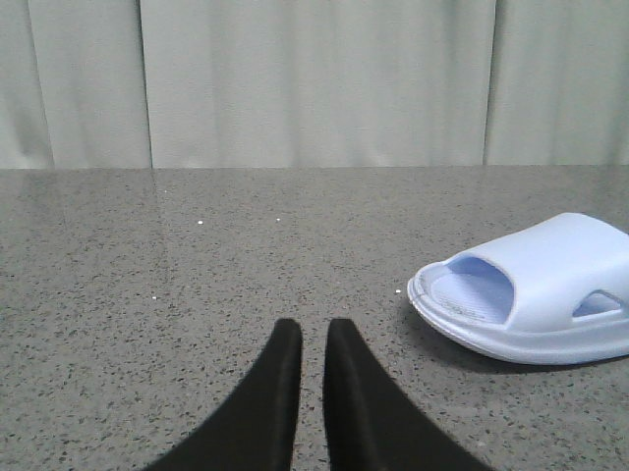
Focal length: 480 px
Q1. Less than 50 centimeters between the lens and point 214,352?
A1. Yep

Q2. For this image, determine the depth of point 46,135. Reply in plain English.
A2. Point 46,135 sits 60.9 centimeters from the camera.

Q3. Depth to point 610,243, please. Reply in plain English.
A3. The distance between the lens and point 610,243 is 27.4 centimeters.

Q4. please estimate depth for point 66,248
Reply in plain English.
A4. Seen from the camera, point 66,248 lies at a depth of 40.1 centimeters.

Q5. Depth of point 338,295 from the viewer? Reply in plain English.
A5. Point 338,295 lies at roughly 33.1 centimeters from the camera.

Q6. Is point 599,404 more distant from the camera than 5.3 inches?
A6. Yep

